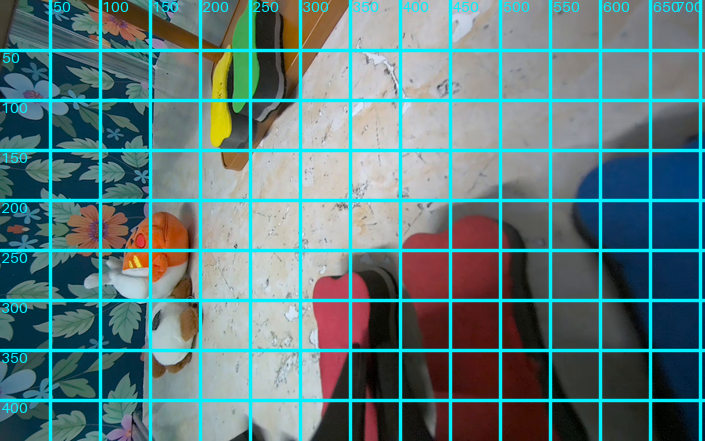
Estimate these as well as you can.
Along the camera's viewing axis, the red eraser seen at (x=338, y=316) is 0.102m out.
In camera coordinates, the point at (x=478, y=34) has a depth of 0.094m.
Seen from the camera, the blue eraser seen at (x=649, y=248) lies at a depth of 0.050m.
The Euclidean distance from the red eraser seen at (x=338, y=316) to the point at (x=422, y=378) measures 0.041m.
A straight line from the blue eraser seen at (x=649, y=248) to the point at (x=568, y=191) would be 0.028m long.
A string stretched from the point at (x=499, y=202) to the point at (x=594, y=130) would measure 0.031m.
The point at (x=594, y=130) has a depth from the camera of 0.071m.
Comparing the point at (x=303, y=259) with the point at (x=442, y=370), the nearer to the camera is the point at (x=442, y=370).
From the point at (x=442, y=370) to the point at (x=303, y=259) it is 0.105m.
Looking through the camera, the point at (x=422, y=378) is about 0.101m away.
